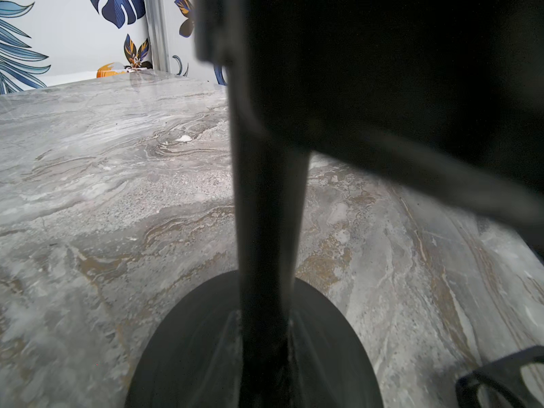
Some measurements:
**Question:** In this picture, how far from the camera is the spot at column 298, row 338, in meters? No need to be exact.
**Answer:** I'd say 0.08 m.

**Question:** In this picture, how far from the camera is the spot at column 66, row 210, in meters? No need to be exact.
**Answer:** I'd say 0.18 m.

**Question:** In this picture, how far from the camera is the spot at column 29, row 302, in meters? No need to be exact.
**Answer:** I'd say 0.13 m.

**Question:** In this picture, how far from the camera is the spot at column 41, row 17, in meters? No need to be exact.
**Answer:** I'd say 0.37 m.

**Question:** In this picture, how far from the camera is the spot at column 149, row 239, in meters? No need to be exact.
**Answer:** I'd say 0.17 m.

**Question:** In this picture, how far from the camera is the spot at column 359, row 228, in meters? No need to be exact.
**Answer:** I'd say 0.21 m.

